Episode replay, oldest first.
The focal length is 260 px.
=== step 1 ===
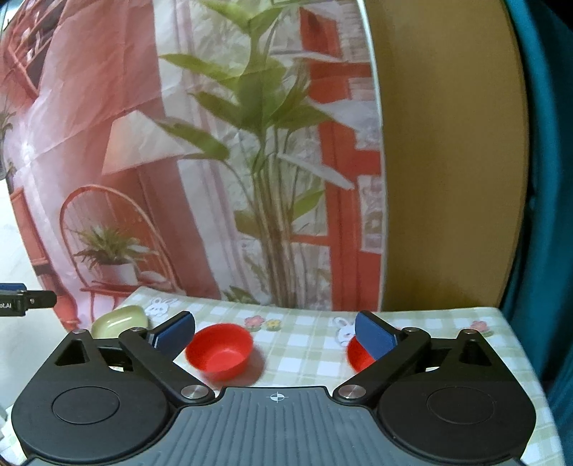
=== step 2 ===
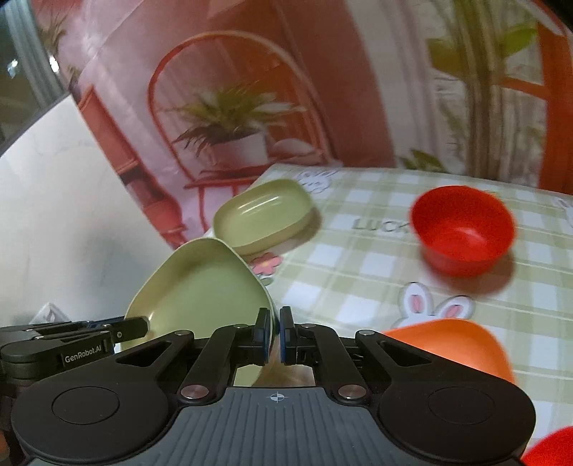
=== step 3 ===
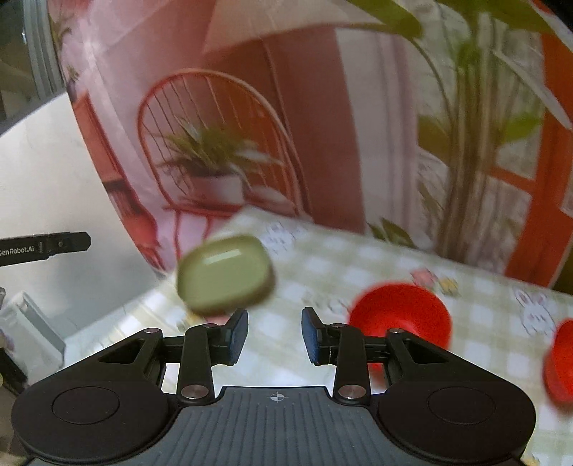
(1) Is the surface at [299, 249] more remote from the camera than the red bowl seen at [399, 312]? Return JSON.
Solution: {"result": true}
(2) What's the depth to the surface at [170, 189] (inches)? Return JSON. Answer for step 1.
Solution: {"result_in": 20.9}
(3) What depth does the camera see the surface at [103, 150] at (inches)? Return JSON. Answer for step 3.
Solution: {"result_in": 26.0}
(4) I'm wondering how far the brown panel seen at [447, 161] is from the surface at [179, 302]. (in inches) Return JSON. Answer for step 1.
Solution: {"result_in": 26.1}
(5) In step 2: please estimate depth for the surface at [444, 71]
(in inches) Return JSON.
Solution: {"result_in": 10.2}
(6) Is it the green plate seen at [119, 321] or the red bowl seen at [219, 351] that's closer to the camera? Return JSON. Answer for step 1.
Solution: {"result": "red bowl"}
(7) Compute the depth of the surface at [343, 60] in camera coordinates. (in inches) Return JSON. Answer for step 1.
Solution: {"result_in": 13.7}
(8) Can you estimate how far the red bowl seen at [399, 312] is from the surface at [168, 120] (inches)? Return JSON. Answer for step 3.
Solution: {"result_in": 21.9}
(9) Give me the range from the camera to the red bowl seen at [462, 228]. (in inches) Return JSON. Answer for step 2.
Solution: {"result_in": 9.9}
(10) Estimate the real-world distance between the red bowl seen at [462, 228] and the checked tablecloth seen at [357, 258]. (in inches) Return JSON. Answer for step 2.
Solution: {"result_in": 5.2}
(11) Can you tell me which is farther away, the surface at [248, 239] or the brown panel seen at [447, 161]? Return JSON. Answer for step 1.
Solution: {"result": "surface at [248, 239]"}
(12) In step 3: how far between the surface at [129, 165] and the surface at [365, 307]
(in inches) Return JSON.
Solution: {"result_in": 27.9}
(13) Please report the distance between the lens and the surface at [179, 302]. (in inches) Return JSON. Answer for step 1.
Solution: {"result_in": 25.0}
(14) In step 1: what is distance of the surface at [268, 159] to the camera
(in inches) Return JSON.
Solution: {"result_in": 18.1}
